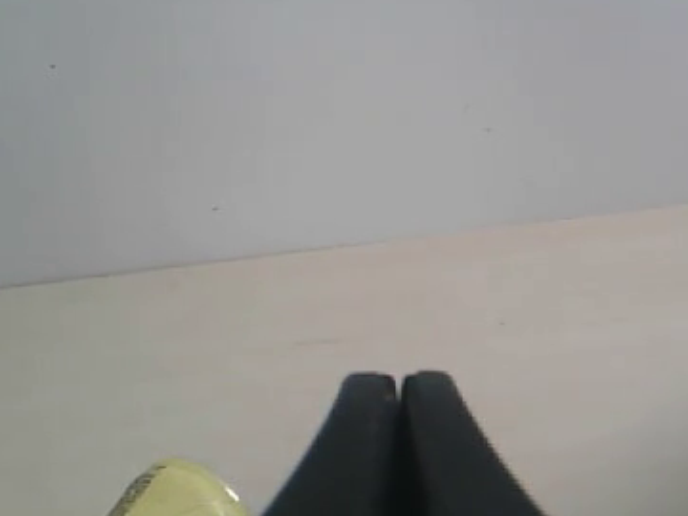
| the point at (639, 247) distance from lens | 67 cm |
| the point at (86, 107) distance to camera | 67 cm |
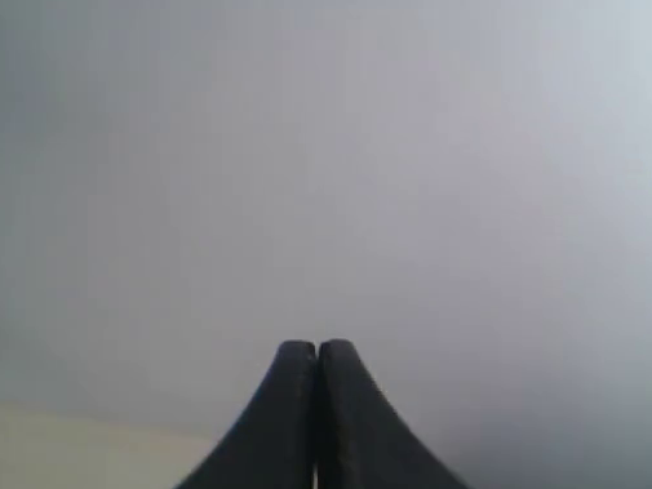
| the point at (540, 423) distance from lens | 82 cm |
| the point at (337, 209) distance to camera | 65 cm |
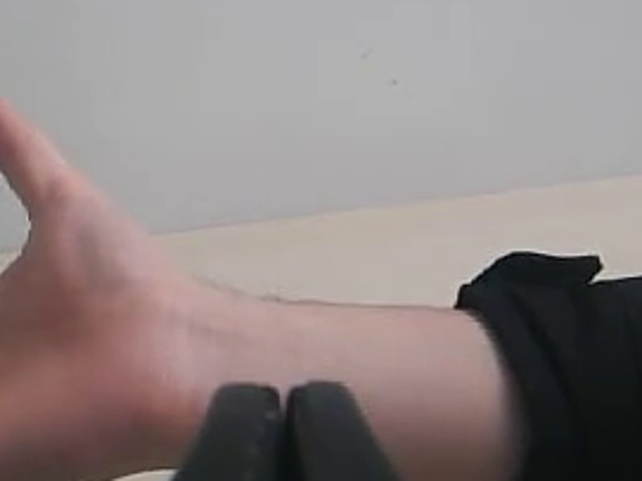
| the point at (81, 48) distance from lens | 66 cm |
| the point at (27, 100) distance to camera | 67 cm |
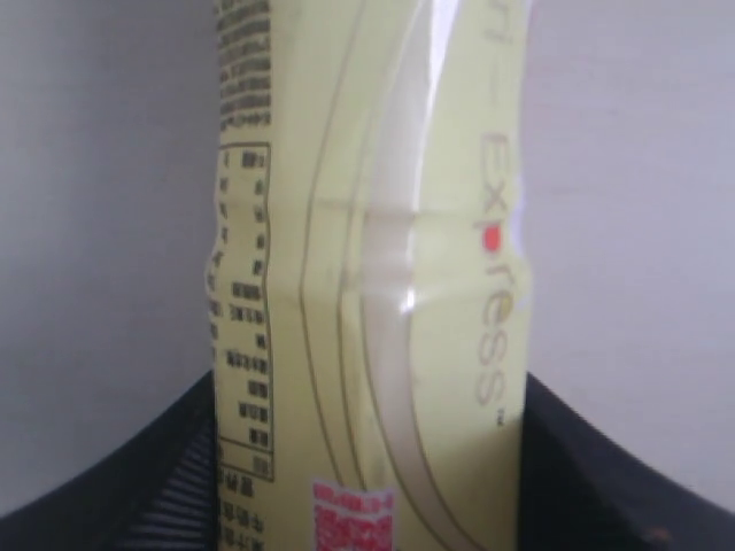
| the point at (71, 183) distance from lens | 16 cm |
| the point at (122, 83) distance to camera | 15 cm |
